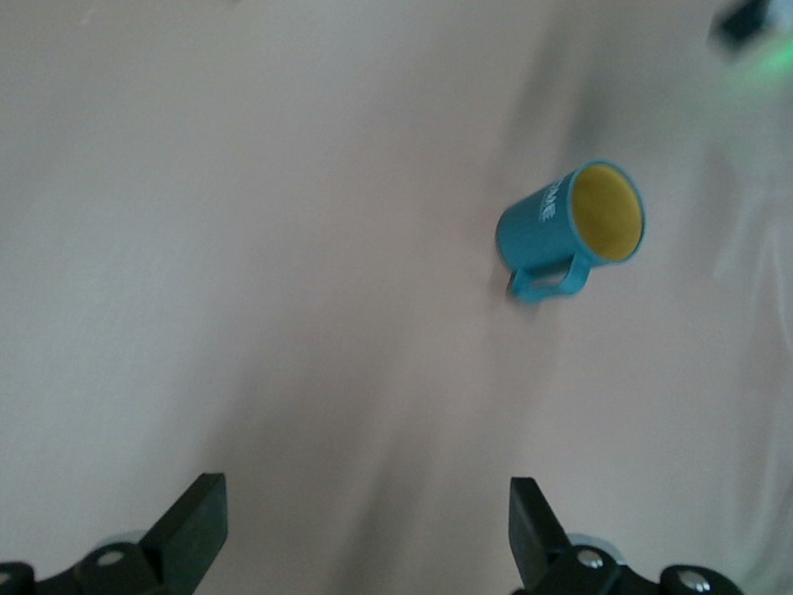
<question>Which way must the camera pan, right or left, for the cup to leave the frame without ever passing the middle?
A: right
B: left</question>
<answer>B</answer>
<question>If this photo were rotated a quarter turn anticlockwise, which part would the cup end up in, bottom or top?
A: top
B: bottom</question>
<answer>A</answer>
